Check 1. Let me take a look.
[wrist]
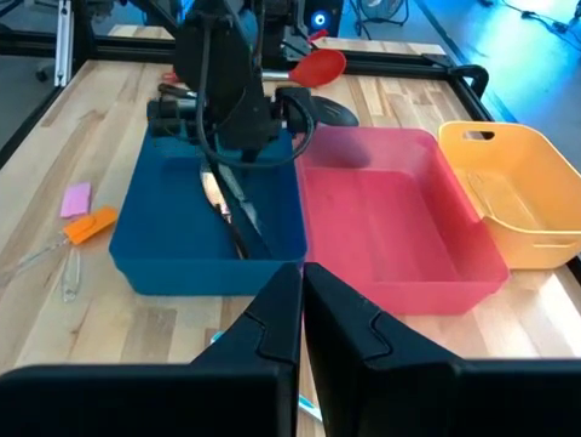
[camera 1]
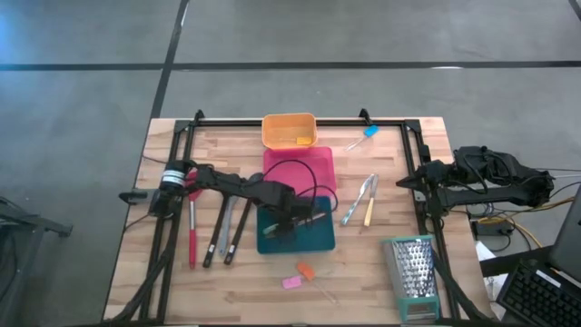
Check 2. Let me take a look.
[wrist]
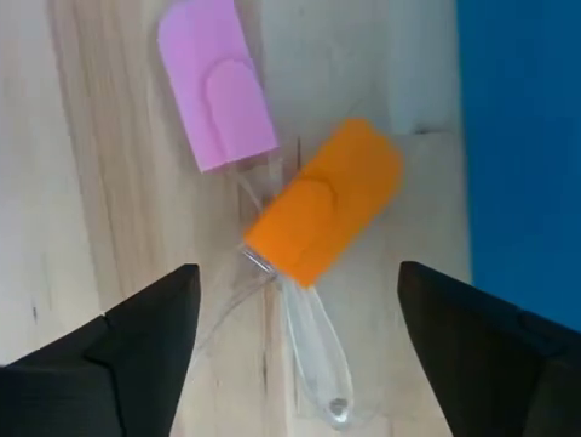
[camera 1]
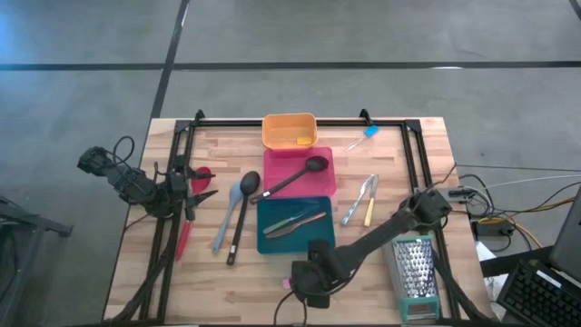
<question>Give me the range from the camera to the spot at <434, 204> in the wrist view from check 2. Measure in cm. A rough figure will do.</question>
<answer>Around 16cm</answer>
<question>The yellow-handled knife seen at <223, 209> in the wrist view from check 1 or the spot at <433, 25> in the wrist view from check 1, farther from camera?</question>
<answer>The spot at <433, 25> in the wrist view from check 1</answer>
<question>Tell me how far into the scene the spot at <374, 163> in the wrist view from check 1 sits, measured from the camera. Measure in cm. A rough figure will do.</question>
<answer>Around 57cm</answer>
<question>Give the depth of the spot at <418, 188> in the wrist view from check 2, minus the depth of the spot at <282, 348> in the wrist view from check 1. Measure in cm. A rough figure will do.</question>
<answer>9cm</answer>
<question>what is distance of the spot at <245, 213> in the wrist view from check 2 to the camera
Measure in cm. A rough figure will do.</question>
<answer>Around 15cm</answer>
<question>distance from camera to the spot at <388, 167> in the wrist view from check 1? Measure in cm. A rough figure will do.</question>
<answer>Around 58cm</answer>
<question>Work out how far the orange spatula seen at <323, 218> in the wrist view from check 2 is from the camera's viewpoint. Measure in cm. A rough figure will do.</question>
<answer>Around 14cm</answer>
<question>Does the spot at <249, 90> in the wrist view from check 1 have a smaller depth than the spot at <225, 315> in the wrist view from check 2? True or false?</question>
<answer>False</answer>
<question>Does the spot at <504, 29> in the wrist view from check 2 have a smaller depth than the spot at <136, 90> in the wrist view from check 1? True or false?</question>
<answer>True</answer>
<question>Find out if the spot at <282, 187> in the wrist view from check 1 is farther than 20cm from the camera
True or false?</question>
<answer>True</answer>
